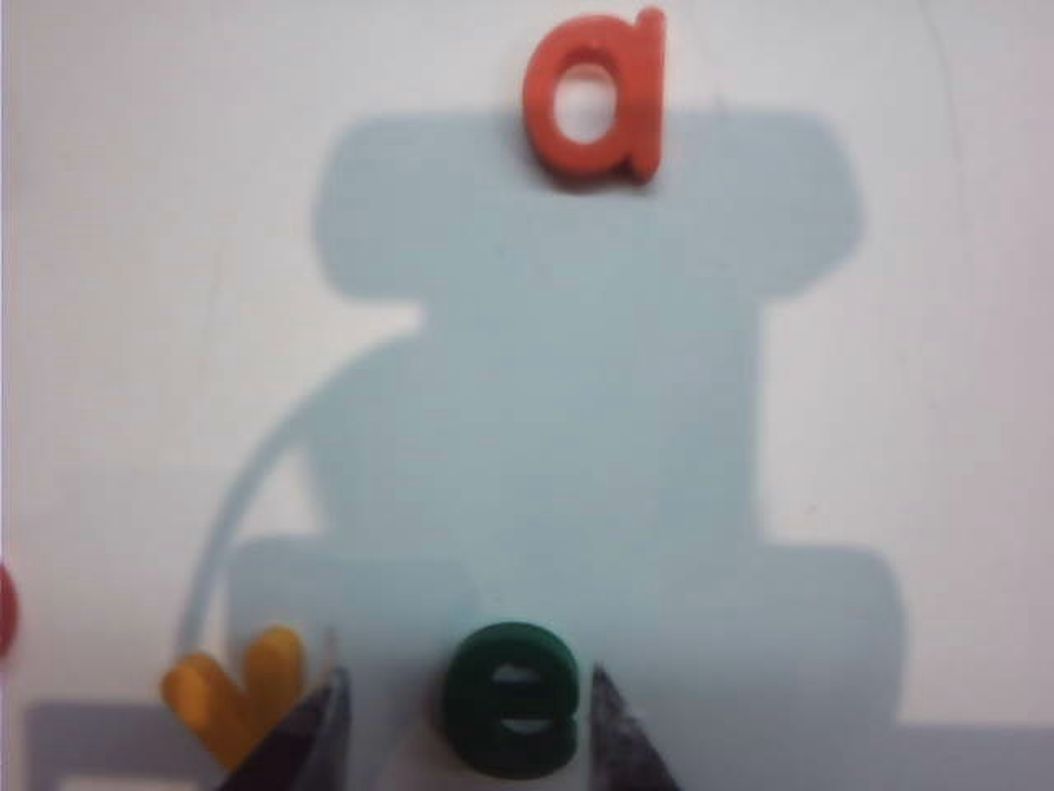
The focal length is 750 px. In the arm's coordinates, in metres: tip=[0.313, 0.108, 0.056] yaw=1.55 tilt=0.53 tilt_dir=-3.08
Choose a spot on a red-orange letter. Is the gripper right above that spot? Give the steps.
Red-orange letter: at (628, 50)
Going straight down, the gripper lands at: (487, 630)
Offset right in the picture ≈ 0.019 m
Offset up in the picture ≈ 0.086 m
Picture right, in the arm's axes = (cos(yaw), sin(yaw)) = (cos(1.55), sin(1.55)) = (0.021, 1.000)
Picture up, in the arm's axes = (-sin(yaw), cos(yaw)) = (-1.000, 0.021)
Move = offset right × picture right + offset up × picture up = 0.019 × (0.021, 1.000) + 0.086 × (-1.000, 0.021) = (-0.086, 0.021) m
New position = tip + move = (0.313, 0.108) + (-0.086, 0.021) = (0.227, 0.129) m
Distance to move = √((-0.086)² + 0.021²) = 0.089 m
Lined up (within 0.02 m)? 0.089 ≥ 0.02, so no
